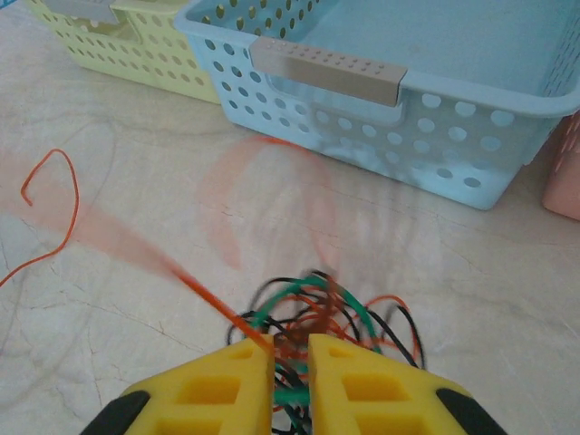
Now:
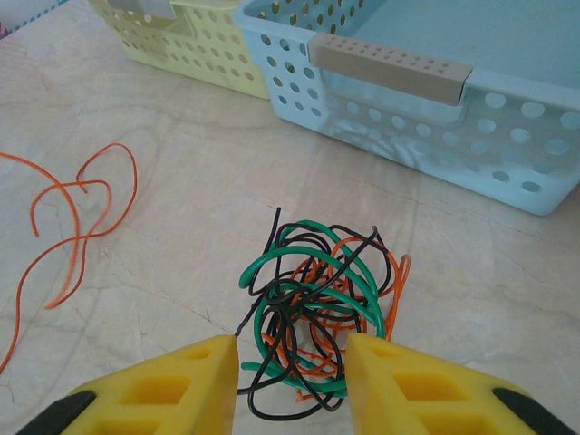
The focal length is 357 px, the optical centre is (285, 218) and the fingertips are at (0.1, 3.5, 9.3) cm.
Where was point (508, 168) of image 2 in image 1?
[450, 165]
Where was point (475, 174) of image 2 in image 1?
[420, 172]
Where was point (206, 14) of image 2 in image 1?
[149, 18]
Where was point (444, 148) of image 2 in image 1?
[390, 147]
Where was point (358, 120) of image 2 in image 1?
[307, 123]
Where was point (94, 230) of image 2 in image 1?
[40, 246]
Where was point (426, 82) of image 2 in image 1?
[364, 84]
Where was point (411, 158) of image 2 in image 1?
[361, 158]
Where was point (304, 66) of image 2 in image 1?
[250, 70]
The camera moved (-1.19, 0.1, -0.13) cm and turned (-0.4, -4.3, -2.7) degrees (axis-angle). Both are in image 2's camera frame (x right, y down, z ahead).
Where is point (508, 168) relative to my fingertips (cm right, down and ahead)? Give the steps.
Same point in image 1: (450, 165)
Lens distortion: small
With the camera's turn undone = (450, 165) rotated by (0.4, 4.3, 2.7) degrees = (486, 169)
Shift in x = 486 - 508 = -22 px
Pixels from centre = 486 - 285 = 201 px
Depth = (focal length * move right - pixels from centre * move ahead) / shift = (357 * (-1.19) - 201 * (-0.13)) / (-22) = (-424.83 - (-26.13)) / (-22) = -398.7 / (-22) = 18.1 cm
Right of the camera = (x - centre x) * depth / focal length = (508 - 285) * 18.1 / 357 = 11.3 cm
Down from the camera = (y - centre y) * depth / focal length = (168 - 218) * 18.1 / 357 = -2.5 cm
Offset = (right, down, depth) - fingertips = (11.3, -2.5, 18.1) - (0.1, 3.5, 9.3) = (11.2, -6.0, 8.8) cm
If I closed now, would that point be between the fingertips? no
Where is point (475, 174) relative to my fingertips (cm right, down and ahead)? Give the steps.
Same point in image 1: (420, 172)
Lens distortion: small
With the camera's turn undone = (420, 172) rotated by (0.4, 4.3, 2.7) degrees = (454, 175)
Shift in x = 454 - 475 = -21 px
Pixels from centre = 454 - 285 = 169 px
Depth = (focal length * move right - pixels from centre * move ahead) / shift = (357 * (-1.19) - 169 * (-0.13)) / (-21) = (-424.83 - (-21.97)) / (-21) = -402.86 / (-21) = 19.2 cm
Right of the camera = (x - centre x) * depth / focal length = (475 - 285) * 19.2 / 357 = 10.2 cm
Down from the camera = (y - centre y) * depth / focal length = (174 - 218) * 19.2 / 357 = -2.4 cm
Offset = (right, down, depth) - fingertips = (10.2, -2.4, 19.2) - (0.1, 3.5, 9.3) = (10.1, -5.9, 9.9) cm
If I closed now, would that point be between the fingertips? no
